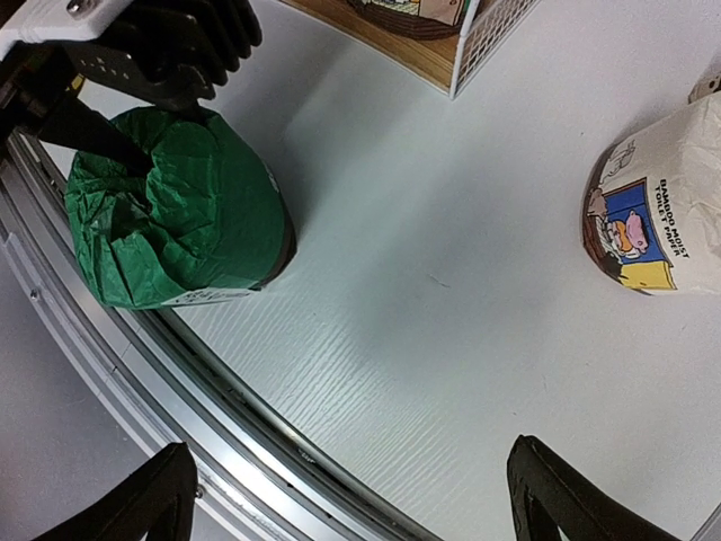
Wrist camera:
1. Depth estimate for the blue-yellow label at (648, 203), please. Use cm.
16.3
2. How far is the table at (361, 507) from where the picture was taken in cm?
25.4
3. Which of these is closer to the viewer: the spot at (175, 521) or the spot at (448, 135)?
spot at (175, 521)
4. the spot at (480, 259) further than 52 cm from cam
True or false?
false
